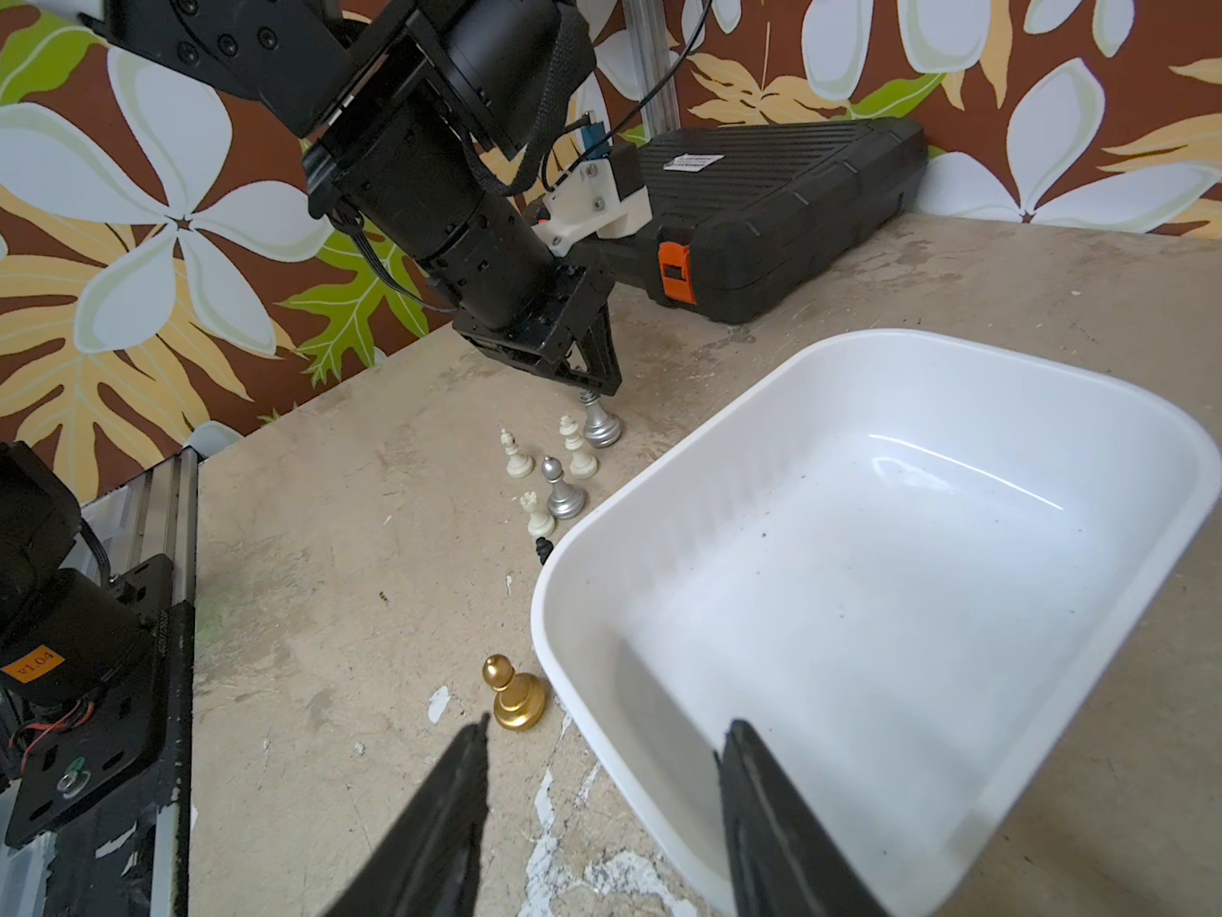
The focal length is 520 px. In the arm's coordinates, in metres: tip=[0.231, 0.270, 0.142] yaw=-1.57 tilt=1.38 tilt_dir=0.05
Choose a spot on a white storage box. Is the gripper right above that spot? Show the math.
White storage box: pixel (904, 604)
Going straight down, the gripper lands at: (669, 876)
Offset right in the picture ≈ 0.108 m
Offset up in the picture ≈ 0.104 m
Picture right, in the arm's axes = (cos(yaw), sin(yaw)) = (cos(-1.57), sin(-1.57)) = (0.001, -1.000)
Picture up, in the arm's axes = (-sin(yaw), cos(yaw)) = (1.000, 0.001)
Move = offset right × picture right + offset up × picture up = 0.108 × (0.001, -1.000) + 0.104 × (1.000, 0.001) = (0.104, -0.108) m
Target = tip + move = (0.231, 0.270) + (0.104, -0.108) = (0.335, 0.162) m
Length of the move = √(0.104² + (-0.108)²) = 0.150 m
Lined up (within 0.02 m)? 0.150 ≥ 0.02, so no
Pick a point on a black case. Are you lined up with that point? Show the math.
Black case: pixel (768, 208)
Going straight down, the gripper lands at: (669, 876)
Offset right in the picture ≈ 0.126 m
Offset up in the picture ≈ 0.401 m
Picture right, in the arm's axes = (cos(yaw), sin(yaw)) = (cos(-1.57), sin(-1.57)) = (0.001, -1.000)
Picture up, in the arm's axes = (-sin(yaw), cos(yaw)) = (1.000, 0.001)
Move = offset right × picture right + offset up × picture up = 0.126 × (0.001, -1.000) + 0.401 × (1.000, 0.001) = (0.401, -0.126) m
Target = tip + move = (0.231, 0.270) + (0.401, -0.126) = (0.632, 0.144) m
Length of the move = √(0.401² + (-0.126)²) = 0.420 m
Lined up (within 0.02 m)? 0.420 ≥ 0.02, so no
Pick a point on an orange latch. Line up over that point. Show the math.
Orange latch: pixel (675, 273)
Going straight down, the gripper lands at: (669, 876)
Offset right in the picture ≈ 0.045 m
Offset up in the picture ≈ 0.412 m
Picture right, in the arm's axes = (cos(yaw), sin(yaw)) = (cos(-1.57), sin(-1.57)) = (0.001, -1.000)
Picture up, in the arm's axes = (-sin(yaw), cos(yaw)) = (1.000, 0.001)
Move = offset right × picture right + offset up × picture up = 0.045 × (0.001, -1.000) + 0.412 × (1.000, 0.001) = (0.412, -0.045) m
Target = tip + move = (0.231, 0.270) + (0.412, -0.045) = (0.643, 0.225) m
Length of the move = √(0.412² + (-0.045)²) = 0.414 m
Lined up before moving (within 0.02 m)? 0.414 ≥ 0.02, so no
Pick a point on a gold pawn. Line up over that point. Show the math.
Gold pawn: pixel (516, 697)
Going straight down, the gripper lands at: (669, 876)
Offset right in the picture ≈ -0.073 m
Offset up in the picture ≈ 0.082 m
Picture right, in the arm's axes = (cos(yaw), sin(yaw)) = (cos(-1.57), sin(-1.57)) = (0.001, -1.000)
Picture up, in the arm's axes = (-sin(yaw), cos(yaw)) = (1.000, 0.001)
Move = offset right × picture right + offset up × picture up = -0.073 × (0.001, -1.000) + 0.082 × (1.000, 0.001) = (0.082, 0.073) m
Target = tip + move = (0.231, 0.270) + (0.082, 0.073) = (0.313, 0.343) m
Length of the move = √(0.082² + 0.073²) = 0.110 m
Lined up before moving (within 0.02 m)? 0.110 ≥ 0.02, so no
